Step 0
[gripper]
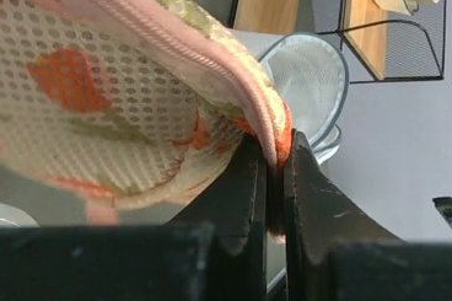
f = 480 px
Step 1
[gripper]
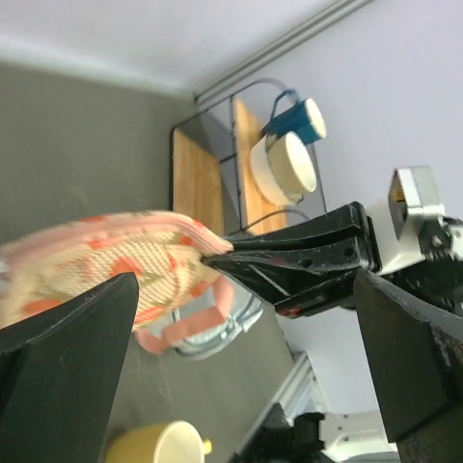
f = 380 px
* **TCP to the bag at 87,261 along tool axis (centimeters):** 5
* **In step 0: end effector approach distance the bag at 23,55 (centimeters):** 1
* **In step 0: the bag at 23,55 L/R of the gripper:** left
